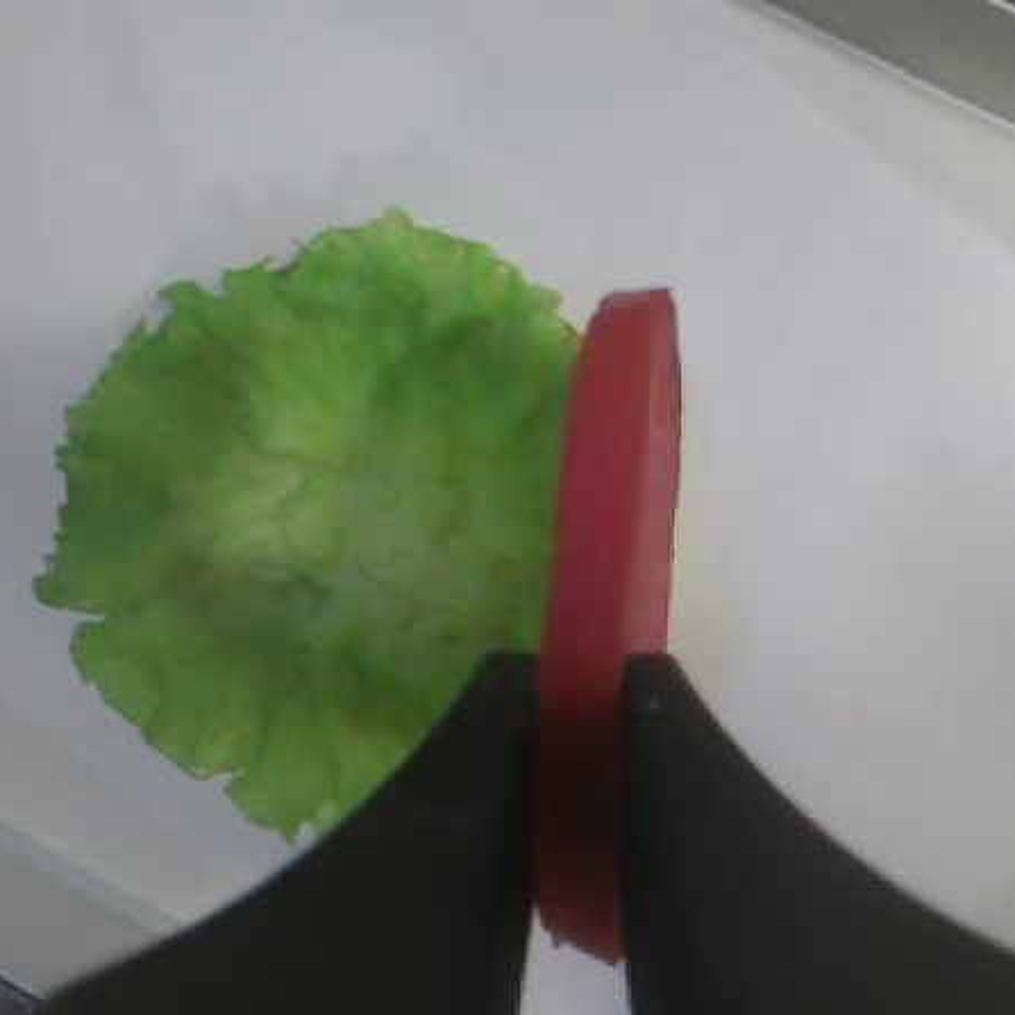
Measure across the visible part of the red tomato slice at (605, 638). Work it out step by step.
Real size: about 7.1 cm
Edge pixels: (571, 943), (644, 290)
Size in pixels = sqrt((644 - 571)^2 + (943 - 290)^2) = 657 px
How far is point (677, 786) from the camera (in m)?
0.088
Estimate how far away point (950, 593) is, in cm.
21.8
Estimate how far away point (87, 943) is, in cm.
23.7
